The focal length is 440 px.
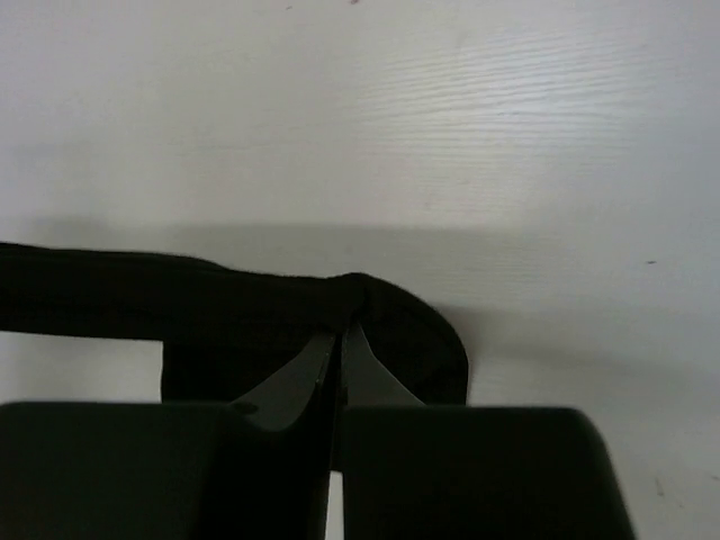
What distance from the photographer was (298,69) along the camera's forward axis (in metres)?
0.337

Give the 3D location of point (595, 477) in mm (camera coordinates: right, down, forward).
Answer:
(16, 14, 30)

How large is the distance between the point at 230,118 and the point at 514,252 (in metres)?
0.255

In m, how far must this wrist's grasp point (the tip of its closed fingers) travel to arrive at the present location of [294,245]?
0.225

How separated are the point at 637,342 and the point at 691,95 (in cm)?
14.7

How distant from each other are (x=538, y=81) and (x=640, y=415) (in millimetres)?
223

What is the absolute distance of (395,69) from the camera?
308mm

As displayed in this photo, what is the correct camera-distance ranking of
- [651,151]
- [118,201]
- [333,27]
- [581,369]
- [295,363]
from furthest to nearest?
[118,201] > [333,27] > [581,369] > [651,151] > [295,363]

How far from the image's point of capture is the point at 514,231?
0.964 feet

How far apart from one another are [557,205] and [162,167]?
0.342 m

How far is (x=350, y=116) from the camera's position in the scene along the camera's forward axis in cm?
32.7

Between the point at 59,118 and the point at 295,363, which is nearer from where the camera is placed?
the point at 295,363

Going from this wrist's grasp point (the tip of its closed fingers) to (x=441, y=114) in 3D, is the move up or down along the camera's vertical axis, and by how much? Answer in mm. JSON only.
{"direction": "up", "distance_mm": 128}

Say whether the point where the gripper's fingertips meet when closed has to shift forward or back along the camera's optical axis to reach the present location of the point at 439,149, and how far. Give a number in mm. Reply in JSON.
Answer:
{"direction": "forward", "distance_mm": 155}

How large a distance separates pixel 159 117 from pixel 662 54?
0.388 m

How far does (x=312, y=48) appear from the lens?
0.330 metres

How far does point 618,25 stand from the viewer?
252 mm

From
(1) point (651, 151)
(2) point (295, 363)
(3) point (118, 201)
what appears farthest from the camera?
(3) point (118, 201)

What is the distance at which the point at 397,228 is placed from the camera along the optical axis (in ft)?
1.071

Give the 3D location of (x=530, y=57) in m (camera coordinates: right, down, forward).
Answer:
(0.106, -0.137, 0.273)

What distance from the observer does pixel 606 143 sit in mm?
264

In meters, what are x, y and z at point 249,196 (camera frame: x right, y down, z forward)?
(-0.095, -0.069, 0.375)

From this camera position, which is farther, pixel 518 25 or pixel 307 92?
pixel 307 92

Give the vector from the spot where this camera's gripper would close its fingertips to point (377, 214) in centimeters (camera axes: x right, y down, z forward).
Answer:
(1.9, -6.3, 18.1)

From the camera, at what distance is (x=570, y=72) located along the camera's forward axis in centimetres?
26.6

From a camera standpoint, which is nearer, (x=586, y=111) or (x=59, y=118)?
(x=586, y=111)

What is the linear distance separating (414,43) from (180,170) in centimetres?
23.4
